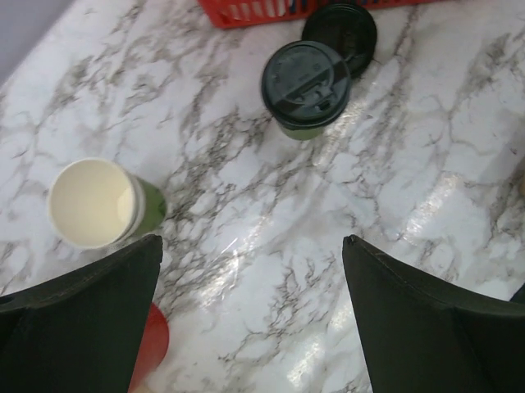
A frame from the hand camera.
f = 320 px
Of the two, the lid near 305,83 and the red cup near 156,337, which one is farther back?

the red cup

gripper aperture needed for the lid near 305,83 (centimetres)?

approximately 8.4 cm

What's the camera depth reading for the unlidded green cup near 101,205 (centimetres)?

approximately 37.1 cm

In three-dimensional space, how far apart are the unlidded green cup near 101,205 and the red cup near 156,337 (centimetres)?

approximately 17.0 cm

